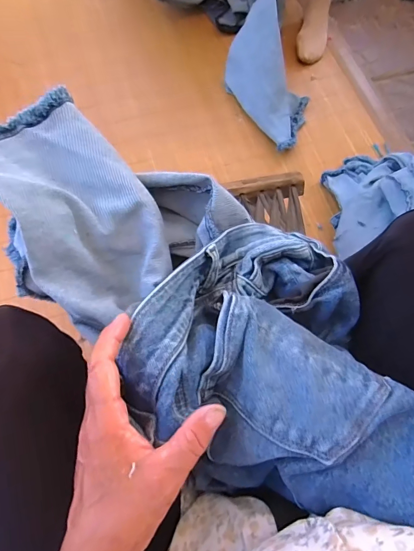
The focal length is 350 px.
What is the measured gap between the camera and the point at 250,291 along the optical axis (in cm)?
34.4

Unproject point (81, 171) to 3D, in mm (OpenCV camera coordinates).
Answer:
(-130, -110, 374)

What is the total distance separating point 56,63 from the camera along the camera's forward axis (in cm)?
92.3

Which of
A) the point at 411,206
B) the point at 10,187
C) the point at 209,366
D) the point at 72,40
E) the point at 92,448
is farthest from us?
the point at 72,40

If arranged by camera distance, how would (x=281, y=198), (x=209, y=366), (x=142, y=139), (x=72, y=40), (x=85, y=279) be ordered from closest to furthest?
(x=209, y=366)
(x=85, y=279)
(x=281, y=198)
(x=142, y=139)
(x=72, y=40)

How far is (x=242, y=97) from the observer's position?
80.2cm

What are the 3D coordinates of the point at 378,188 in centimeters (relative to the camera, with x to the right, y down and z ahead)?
(33.4, -17.1, 65.3)

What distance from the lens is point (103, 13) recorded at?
0.96m

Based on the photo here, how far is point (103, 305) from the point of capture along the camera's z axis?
14.63 inches

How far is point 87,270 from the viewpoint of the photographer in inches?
14.89

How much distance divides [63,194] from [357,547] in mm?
372

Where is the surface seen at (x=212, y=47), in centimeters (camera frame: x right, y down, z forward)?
(1.7, -63.4, 94.7)

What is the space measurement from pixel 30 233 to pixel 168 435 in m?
0.22

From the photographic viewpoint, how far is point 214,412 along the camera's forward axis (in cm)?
23.3

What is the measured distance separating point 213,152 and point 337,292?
1.923 feet

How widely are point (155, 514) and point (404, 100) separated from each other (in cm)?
101.9

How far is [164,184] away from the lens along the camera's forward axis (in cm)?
38.9

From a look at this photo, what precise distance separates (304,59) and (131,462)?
99.6cm

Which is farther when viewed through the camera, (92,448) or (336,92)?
(336,92)

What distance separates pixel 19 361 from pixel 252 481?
0.21 meters

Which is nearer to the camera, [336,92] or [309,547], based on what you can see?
[309,547]

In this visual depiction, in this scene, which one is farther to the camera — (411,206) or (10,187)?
(411,206)

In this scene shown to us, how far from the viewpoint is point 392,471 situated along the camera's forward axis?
0.24 metres
